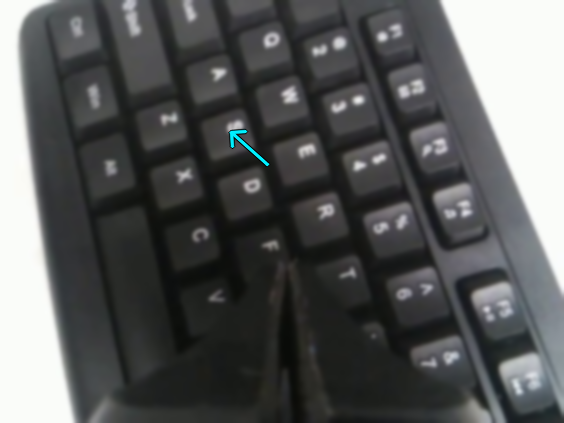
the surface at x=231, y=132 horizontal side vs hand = left
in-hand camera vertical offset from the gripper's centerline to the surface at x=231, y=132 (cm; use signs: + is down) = -4.5
